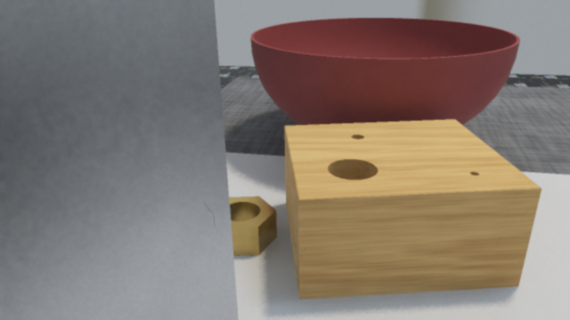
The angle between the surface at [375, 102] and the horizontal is 69°.
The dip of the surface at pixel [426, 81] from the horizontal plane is 82°.
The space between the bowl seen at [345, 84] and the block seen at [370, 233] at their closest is 1.4 cm.
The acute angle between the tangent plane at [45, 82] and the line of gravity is 0°.
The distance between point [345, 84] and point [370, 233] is 13.3 cm.
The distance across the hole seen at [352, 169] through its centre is 2.7 cm.
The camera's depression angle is 24°.
